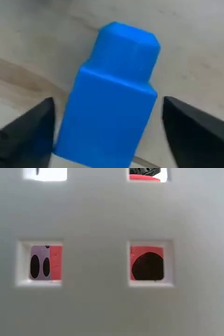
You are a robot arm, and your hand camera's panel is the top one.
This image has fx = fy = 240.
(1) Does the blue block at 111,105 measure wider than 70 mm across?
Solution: No.
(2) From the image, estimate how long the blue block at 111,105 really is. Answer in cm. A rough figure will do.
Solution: Maybe 6 cm.
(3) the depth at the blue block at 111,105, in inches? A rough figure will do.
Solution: 3 in or so.
